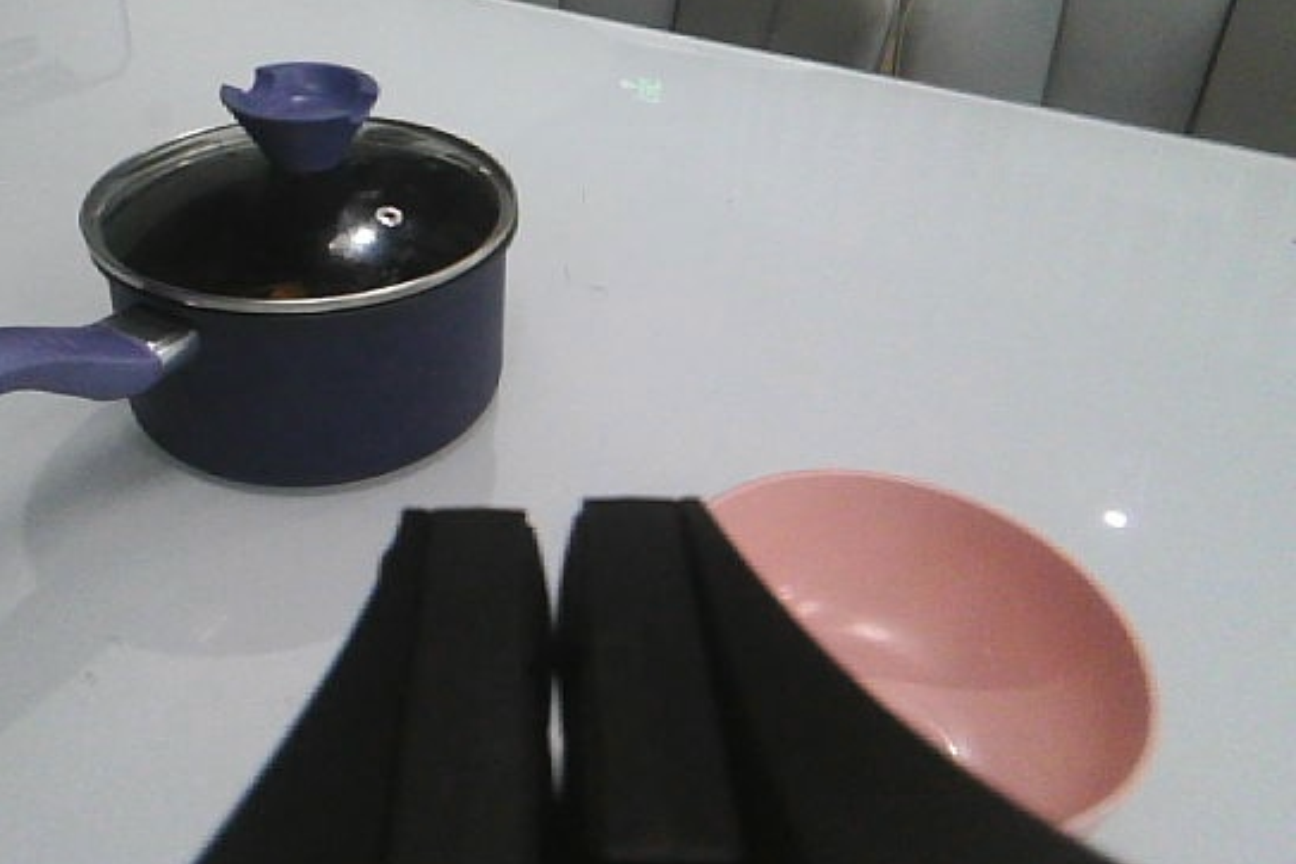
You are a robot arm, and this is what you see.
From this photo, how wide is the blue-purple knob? 0.048 m
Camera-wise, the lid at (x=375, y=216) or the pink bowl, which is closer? the pink bowl
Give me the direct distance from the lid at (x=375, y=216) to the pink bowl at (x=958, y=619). 0.253 m
